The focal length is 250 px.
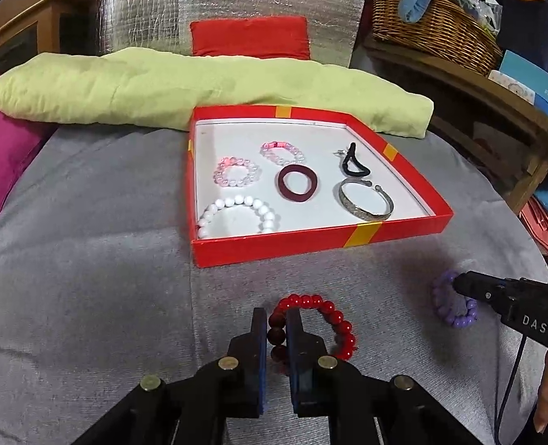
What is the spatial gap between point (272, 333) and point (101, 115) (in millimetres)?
359

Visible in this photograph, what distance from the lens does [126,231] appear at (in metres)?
0.192

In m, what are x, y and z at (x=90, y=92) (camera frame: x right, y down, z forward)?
(-0.251, -0.192, 0.240)

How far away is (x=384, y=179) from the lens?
29.4cm

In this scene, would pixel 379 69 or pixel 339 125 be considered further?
pixel 379 69

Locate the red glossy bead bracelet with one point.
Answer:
(315, 330)

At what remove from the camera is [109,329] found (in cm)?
12.8

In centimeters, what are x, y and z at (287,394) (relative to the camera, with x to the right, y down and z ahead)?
(0.8, 9.7, 11.6)

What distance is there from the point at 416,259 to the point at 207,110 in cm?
33.3

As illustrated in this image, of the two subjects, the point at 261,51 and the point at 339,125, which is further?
the point at 261,51

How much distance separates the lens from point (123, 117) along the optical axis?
289mm

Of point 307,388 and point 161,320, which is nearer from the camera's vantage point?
point 307,388

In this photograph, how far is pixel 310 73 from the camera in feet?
1.423

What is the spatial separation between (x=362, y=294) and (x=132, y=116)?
0.363 m

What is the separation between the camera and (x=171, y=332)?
0.136 metres

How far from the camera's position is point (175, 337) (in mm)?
134

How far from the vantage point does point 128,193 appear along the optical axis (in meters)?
0.229

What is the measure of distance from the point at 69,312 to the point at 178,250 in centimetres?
10.4
